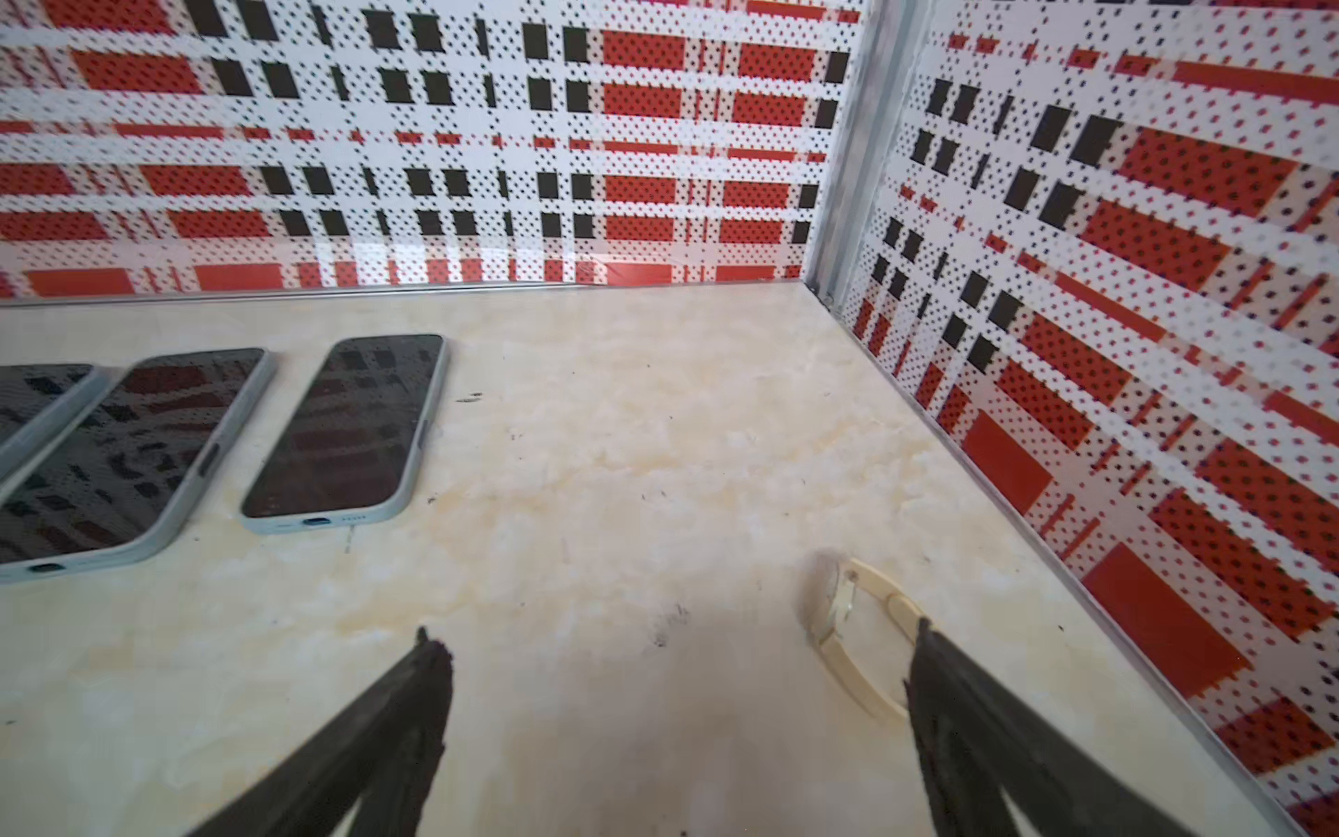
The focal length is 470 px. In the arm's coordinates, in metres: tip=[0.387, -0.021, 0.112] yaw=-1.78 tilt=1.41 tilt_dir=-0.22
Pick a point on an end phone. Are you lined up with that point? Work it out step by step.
End phone: pixel (348, 427)
Where the gripper would land if lowered straight down: (655, 835)
Offset right in the picture ≈ -0.179 m
Offset up in the picture ≈ 0.162 m
Picture right, in the arm's axes = (cos(yaw), sin(yaw)) = (cos(-1.78), sin(-1.78)) = (-0.208, -0.978)
Picture up, in the arm's axes = (-sin(yaw), cos(yaw)) = (0.978, -0.208)
Move = offset right * picture right + offset up * picture up = -0.179 * (-0.208, -0.978) + 0.162 * (0.978, -0.208) = (0.196, 0.141) m
Target = tip + move = (0.387, -0.021) + (0.196, 0.141) = (0.583, 0.120) m
Distance to move = sqrt(0.196^2 + 0.141^2) = 0.241 m
Lined up (within 0.02 m)? 0.241 >= 0.02, so no
